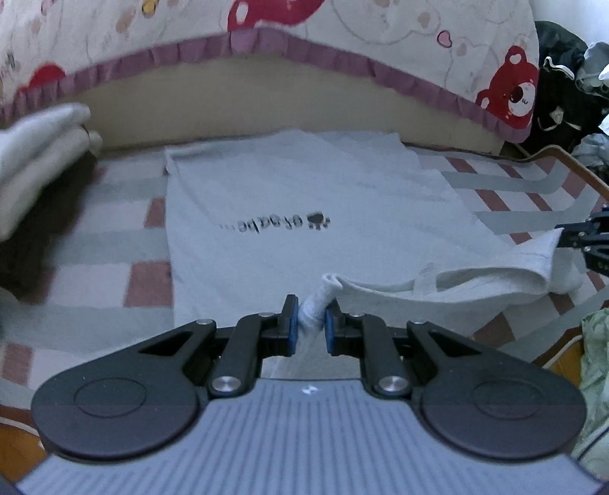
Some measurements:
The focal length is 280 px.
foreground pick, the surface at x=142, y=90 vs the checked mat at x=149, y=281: the checked mat at x=149, y=281
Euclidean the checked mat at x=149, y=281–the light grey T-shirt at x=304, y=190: 0.277 meters
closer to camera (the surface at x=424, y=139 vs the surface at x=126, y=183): the surface at x=126, y=183
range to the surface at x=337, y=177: 0.501 meters
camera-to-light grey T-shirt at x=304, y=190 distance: 0.458 meters
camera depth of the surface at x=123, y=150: 0.525 meters
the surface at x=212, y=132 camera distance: 0.558 meters
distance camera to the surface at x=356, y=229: 0.403 meters
